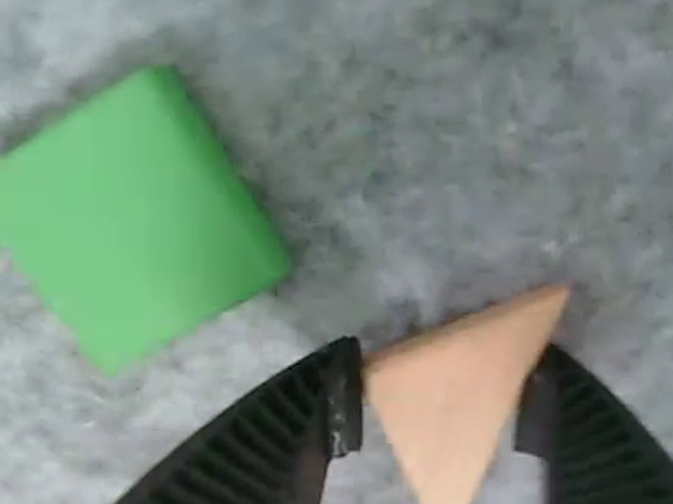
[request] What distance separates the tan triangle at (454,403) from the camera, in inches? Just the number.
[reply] 4.4
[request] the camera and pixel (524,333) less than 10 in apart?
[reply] yes
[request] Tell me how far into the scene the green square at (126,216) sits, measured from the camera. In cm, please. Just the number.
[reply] 11.2
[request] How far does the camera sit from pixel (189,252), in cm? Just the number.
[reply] 11.3
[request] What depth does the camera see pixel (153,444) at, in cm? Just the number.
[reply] 13.9
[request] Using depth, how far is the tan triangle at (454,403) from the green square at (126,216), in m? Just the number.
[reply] 0.056
